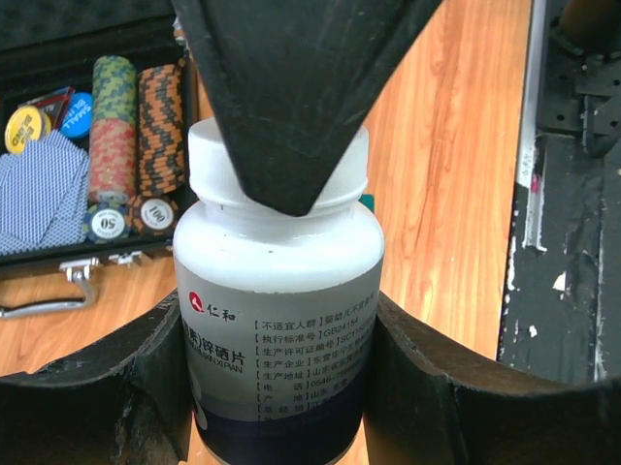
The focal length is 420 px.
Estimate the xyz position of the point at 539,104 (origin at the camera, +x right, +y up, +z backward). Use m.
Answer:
(0.195, 0.110, -0.371)

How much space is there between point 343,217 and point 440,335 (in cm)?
3.7

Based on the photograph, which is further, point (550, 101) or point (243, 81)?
point (550, 101)

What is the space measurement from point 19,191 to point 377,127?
1.067ft

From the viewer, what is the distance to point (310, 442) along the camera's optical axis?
10.1 cm

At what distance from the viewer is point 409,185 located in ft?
1.181

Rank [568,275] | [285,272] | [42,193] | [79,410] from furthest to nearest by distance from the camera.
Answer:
[42,193], [568,275], [285,272], [79,410]

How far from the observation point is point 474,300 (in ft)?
1.073

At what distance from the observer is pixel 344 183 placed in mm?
80

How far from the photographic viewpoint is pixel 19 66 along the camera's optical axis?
0.389 metres

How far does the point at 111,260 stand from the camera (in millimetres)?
326

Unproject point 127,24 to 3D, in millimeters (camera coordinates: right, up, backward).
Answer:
(-174, 198, -387)

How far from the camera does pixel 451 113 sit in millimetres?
378

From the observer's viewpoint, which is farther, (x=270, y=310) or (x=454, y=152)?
(x=454, y=152)

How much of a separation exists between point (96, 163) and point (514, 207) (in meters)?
0.347

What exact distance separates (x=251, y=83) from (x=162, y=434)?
72 mm

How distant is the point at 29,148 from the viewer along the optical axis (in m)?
0.371

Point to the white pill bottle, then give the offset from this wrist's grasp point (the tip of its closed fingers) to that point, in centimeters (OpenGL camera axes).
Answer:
(278, 276), offset (0.5, 1.1, 7.0)
